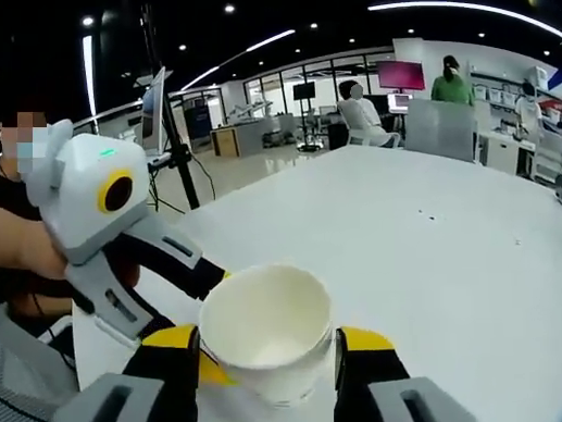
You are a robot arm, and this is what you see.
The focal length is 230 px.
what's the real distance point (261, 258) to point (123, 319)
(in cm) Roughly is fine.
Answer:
25 cm
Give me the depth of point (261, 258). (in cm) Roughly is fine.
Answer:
35 cm
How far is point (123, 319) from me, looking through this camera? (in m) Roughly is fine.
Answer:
0.10 m
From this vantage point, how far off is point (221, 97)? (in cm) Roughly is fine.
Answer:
530 cm
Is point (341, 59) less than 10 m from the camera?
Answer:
yes
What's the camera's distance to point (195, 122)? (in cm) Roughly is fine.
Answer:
513 cm
